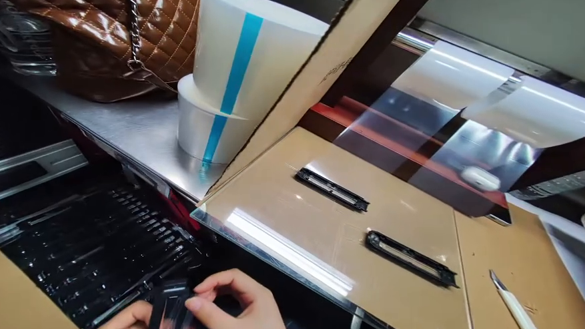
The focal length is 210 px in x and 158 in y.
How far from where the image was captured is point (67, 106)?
0.837 feet

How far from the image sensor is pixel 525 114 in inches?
13.98

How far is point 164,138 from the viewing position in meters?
0.292

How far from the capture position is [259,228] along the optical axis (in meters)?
1.003

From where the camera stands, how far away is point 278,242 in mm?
1003

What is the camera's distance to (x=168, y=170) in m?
0.267

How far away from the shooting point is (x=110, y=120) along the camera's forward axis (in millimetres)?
271

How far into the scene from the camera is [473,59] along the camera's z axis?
0.329 meters

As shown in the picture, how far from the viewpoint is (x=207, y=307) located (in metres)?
0.171
